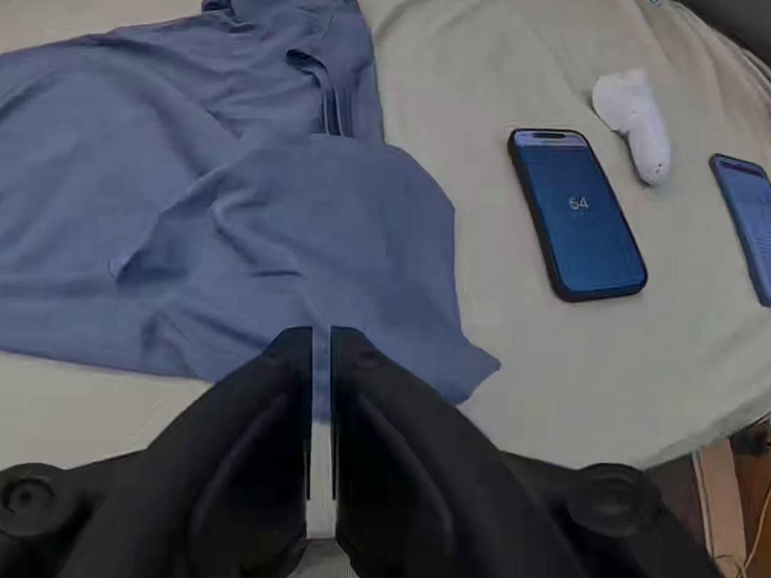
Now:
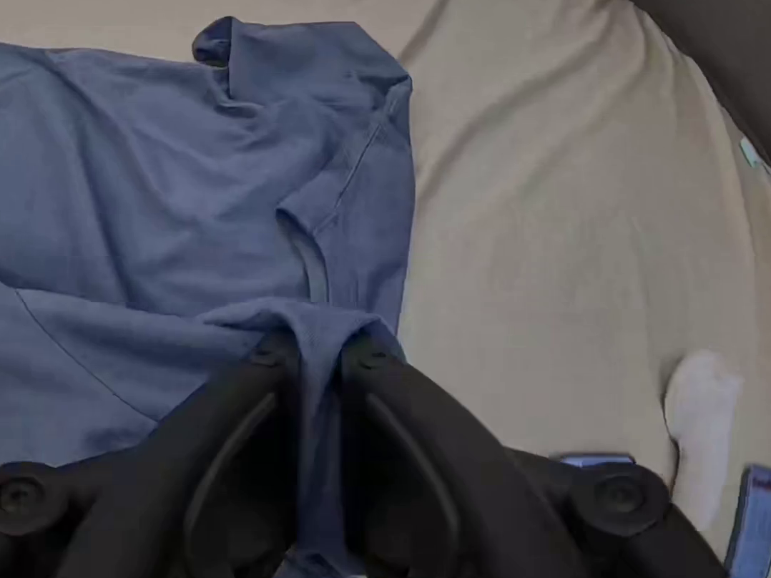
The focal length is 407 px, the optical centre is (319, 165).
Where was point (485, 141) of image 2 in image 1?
[417, 10]
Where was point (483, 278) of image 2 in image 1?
[430, 65]
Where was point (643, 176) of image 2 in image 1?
[545, 11]
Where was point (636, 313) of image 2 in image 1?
[553, 72]
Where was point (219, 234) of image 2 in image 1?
[253, 75]
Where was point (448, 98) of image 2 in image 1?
out of view
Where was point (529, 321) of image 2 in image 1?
[469, 79]
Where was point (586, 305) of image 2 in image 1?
[510, 70]
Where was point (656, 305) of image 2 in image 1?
[571, 67]
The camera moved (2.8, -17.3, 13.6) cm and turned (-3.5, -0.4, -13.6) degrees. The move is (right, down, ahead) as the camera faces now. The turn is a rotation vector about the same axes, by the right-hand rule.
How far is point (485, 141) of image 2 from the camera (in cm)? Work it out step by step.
Match in image 1: (417, 10)
Lens distortion: too large to triangulate
Depth ≈ 34.7 cm
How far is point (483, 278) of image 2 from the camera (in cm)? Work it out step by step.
Match in image 1: (430, 65)
Lens distortion: too large to triangulate
Depth ≈ 25.6 cm
